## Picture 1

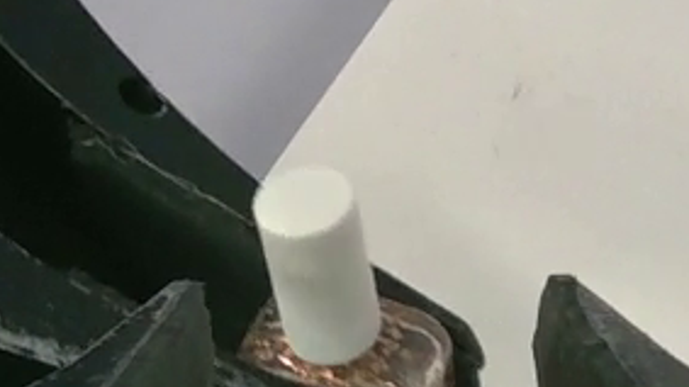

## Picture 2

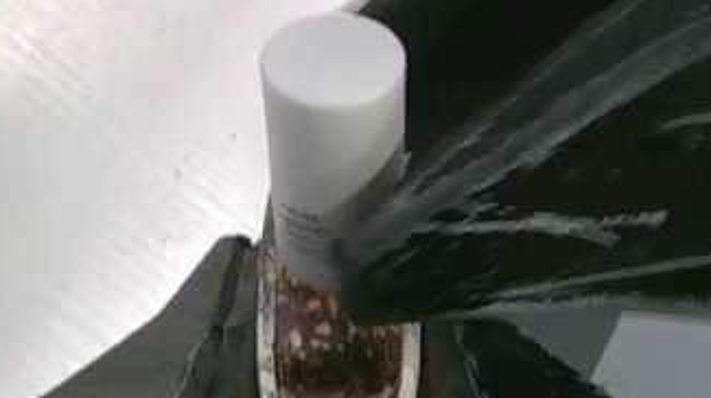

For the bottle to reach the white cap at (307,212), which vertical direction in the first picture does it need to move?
up
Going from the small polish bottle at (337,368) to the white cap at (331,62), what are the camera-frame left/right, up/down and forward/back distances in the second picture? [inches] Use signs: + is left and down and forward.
(+0.0, -1.5, -0.8)
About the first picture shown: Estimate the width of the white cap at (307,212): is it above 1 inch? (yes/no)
No.
